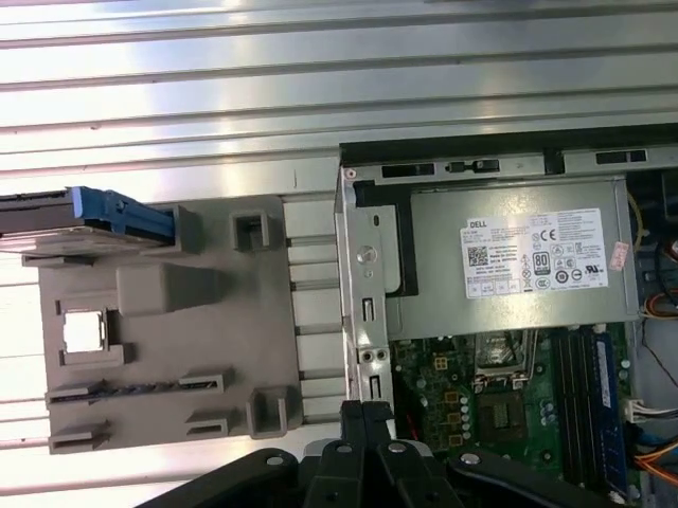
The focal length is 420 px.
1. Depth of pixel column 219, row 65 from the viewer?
38.2 centimetres.
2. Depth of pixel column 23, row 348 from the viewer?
36.9 centimetres.
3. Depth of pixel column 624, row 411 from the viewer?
34.2 centimetres.
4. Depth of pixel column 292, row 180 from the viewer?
38.0 centimetres.
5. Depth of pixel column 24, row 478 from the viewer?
36.5 centimetres.
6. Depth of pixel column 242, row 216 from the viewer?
33.4 centimetres.
